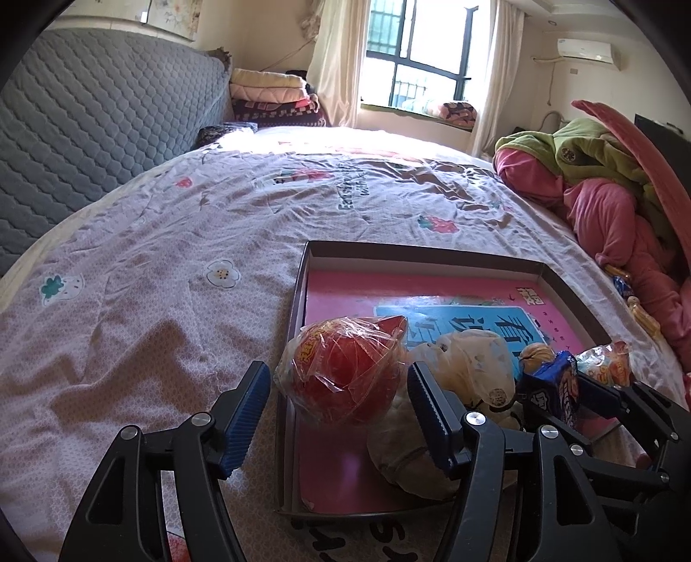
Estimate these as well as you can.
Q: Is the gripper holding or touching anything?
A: The jaws on the right seem to be around a dark blue wrapped item, while the pair on the left looks open and empty.
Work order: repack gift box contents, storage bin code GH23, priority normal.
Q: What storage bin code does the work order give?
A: GH23
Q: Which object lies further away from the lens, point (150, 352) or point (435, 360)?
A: Of point (150, 352) and point (435, 360), the more remote from the camera is point (150, 352).
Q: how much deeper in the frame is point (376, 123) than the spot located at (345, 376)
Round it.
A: The difference in camera distance, point (376, 123) minus the spot located at (345, 376), is 216 centimetres.
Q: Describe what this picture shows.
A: A bed with a patterned sheet has an open box on it holding a red item in clear plastic and other wrapped things, with black gripper jaws in front and a bright window behind.
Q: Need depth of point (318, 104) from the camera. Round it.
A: Point (318, 104) sits 145 centimetres from the camera.
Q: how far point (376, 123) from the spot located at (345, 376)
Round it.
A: Straight-line distance, point (376, 123) to the spot located at (345, 376): 281 centimetres.
